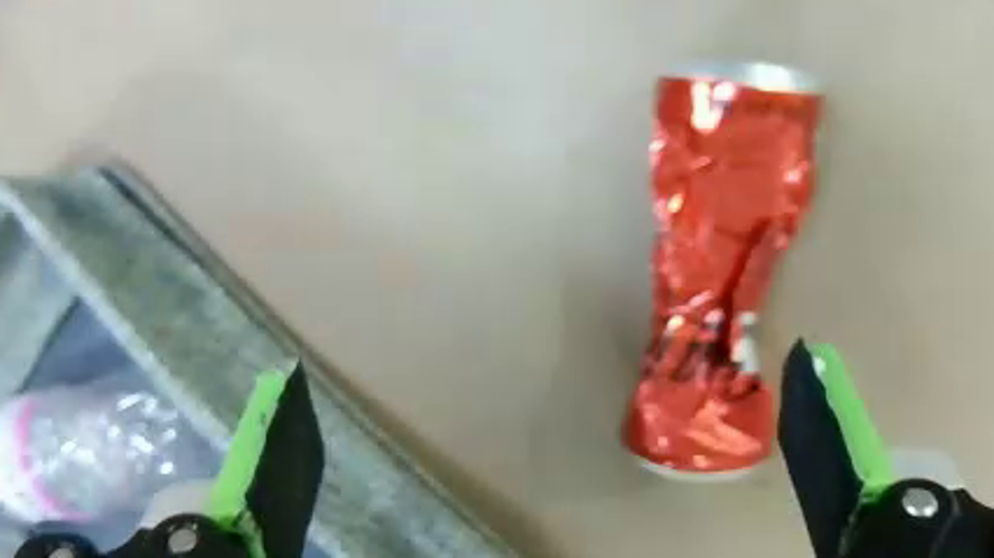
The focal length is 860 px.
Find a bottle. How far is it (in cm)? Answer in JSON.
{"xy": [68, 454], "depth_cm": 28.1}
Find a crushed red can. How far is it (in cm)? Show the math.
Location: (738, 124)
Endpoints: (696, 477), (743, 64)
Apparent size = sqrt((743 - 696)^2 + (477 - 64)^2) = 416 px
Physical size: about 12.5 cm
Depth = focal length * physical size / apparent size = 860 * 12.5 / 416 = 25.8 cm
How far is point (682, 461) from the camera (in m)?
0.244
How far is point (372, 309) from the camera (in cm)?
30.9
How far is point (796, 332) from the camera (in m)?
0.285
